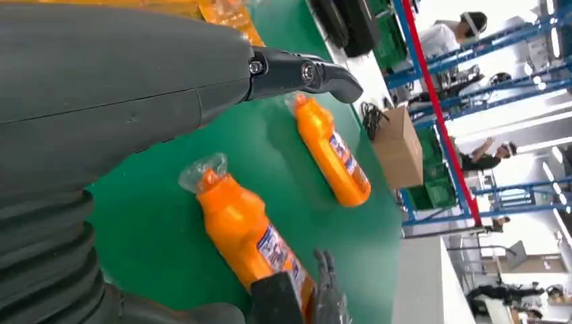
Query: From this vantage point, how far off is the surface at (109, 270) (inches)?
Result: 9.5
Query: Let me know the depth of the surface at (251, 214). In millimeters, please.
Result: 320
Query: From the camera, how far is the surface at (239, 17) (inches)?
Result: 20.1
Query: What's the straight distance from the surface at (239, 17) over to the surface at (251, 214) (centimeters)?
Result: 37.1
